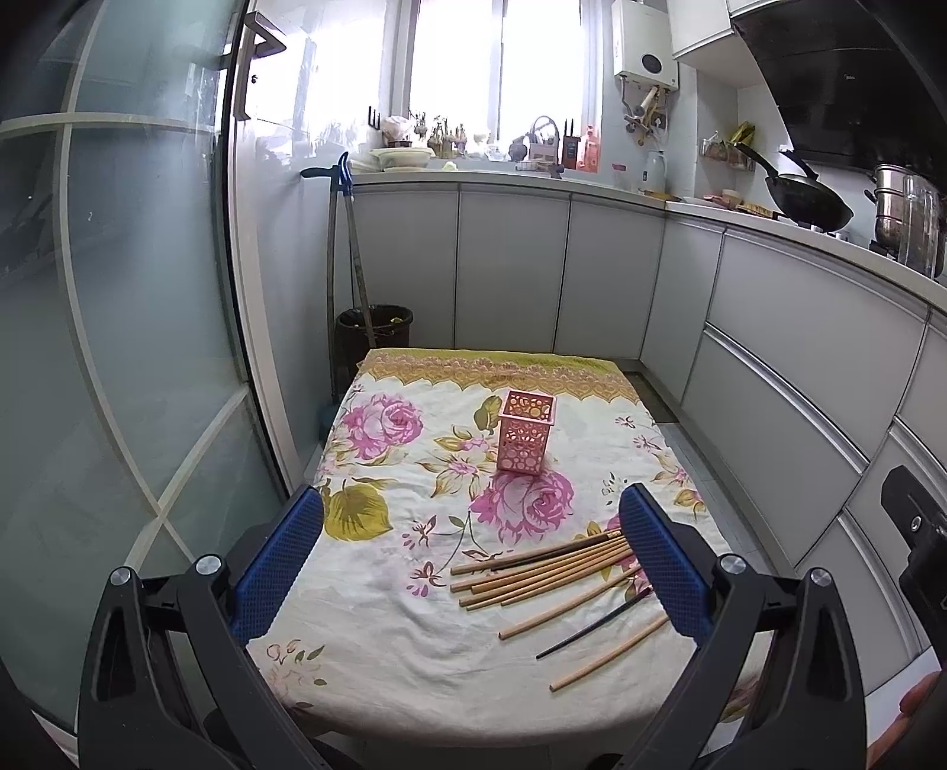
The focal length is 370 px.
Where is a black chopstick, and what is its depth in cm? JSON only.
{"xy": [636, 597], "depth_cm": 34.3}
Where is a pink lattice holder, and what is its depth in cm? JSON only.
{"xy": [531, 426], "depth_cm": 49.3}
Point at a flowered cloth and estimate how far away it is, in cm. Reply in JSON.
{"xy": [370, 645], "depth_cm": 28.6}
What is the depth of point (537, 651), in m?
0.293
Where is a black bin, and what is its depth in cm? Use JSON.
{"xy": [347, 346], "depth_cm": 113.9}
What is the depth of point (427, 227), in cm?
121.9
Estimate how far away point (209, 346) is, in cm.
37.2
